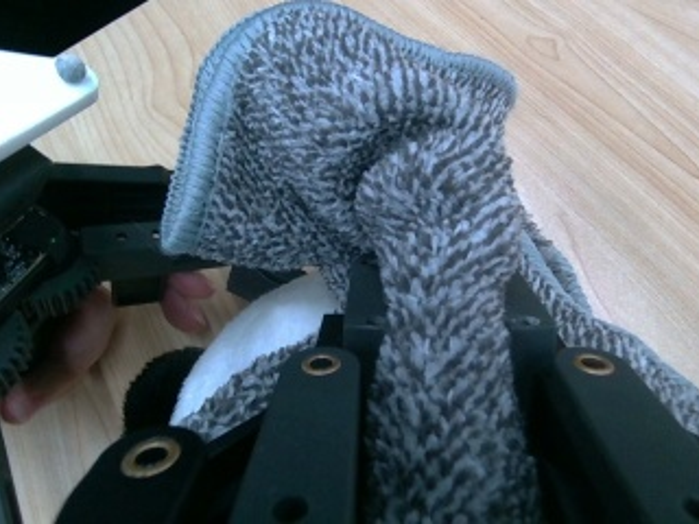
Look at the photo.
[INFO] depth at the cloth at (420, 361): 7.3 centimetres
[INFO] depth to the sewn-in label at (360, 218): no sewn-in label in view
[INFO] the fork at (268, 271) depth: not found
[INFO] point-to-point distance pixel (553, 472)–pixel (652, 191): 17.3 centimetres
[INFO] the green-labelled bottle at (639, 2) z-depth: no green-labelled bottle in this image
